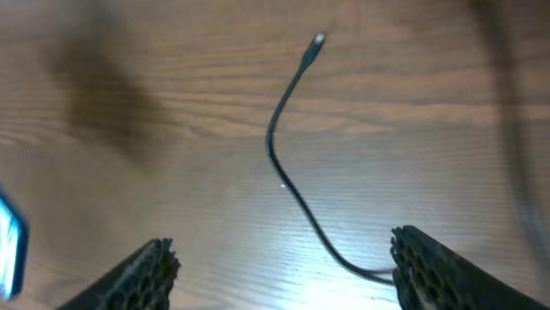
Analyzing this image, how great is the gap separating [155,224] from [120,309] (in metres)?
0.33

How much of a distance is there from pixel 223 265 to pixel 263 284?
48 millimetres

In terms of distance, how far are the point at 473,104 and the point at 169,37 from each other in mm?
305

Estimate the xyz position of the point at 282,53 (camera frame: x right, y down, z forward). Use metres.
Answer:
(0.008, -0.097, 0.307)

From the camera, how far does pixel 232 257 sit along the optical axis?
0.34 m

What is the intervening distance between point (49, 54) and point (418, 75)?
0.45m

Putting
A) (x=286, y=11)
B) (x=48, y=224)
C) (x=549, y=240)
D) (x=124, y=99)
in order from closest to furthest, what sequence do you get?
(x=549, y=240) → (x=286, y=11) → (x=124, y=99) → (x=48, y=224)

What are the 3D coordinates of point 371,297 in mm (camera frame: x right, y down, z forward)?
(87, 128, 295)

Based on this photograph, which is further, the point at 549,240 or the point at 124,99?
the point at 124,99

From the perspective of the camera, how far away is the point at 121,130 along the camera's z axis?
38.4 cm

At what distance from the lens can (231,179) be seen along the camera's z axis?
0.34 m

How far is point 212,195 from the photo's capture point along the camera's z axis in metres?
0.35

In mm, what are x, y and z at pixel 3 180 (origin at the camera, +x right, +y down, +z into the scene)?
(-403, 38, 473)

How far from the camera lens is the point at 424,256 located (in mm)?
83

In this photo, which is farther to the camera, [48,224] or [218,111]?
[48,224]

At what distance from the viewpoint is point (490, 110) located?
0.824 ft

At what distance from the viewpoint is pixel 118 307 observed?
7.1 cm

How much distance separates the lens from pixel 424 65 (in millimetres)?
265

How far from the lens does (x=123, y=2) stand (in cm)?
37.0

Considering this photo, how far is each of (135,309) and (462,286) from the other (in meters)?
0.08

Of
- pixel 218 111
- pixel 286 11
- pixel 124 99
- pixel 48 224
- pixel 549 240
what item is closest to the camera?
pixel 549 240

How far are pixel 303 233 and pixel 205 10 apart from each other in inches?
9.81

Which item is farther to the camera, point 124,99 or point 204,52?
point 124,99
